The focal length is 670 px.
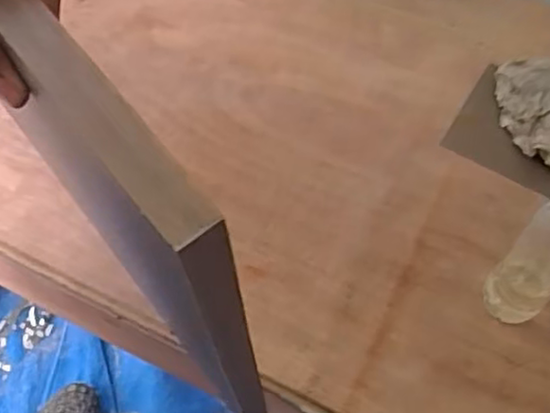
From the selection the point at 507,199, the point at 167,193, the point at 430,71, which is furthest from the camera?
the point at 430,71

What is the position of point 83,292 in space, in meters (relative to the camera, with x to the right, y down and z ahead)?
(-0.187, 0.084, 0.658)

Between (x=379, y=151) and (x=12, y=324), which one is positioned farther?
(x=12, y=324)

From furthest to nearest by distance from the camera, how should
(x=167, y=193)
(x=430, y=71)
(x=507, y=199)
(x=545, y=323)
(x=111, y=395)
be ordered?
(x=111, y=395) > (x=430, y=71) > (x=507, y=199) > (x=545, y=323) > (x=167, y=193)

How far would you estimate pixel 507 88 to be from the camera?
744 mm

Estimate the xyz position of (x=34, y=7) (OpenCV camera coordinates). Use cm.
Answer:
(-9.5, -7.9, 26.9)

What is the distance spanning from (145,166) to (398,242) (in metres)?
0.468

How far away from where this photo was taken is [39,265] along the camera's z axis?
0.665 meters

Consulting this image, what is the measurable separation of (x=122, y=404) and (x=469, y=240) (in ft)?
2.516

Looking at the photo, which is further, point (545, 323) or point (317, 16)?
point (317, 16)

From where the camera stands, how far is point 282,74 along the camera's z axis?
0.786 metres

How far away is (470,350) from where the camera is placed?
0.612m

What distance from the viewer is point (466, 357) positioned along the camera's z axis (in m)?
0.609

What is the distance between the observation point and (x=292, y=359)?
0.612 m

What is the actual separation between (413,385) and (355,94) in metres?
0.335

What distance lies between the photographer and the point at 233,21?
2.671ft

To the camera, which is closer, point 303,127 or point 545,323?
point 545,323

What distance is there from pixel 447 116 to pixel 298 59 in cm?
18.7

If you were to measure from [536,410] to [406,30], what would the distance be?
45.9 cm

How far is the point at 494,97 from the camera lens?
0.750 metres

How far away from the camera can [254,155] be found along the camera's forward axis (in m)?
0.736

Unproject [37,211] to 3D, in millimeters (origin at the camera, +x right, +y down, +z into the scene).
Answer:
(-241, 5, 684)

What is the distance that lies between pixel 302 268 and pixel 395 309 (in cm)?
9.8
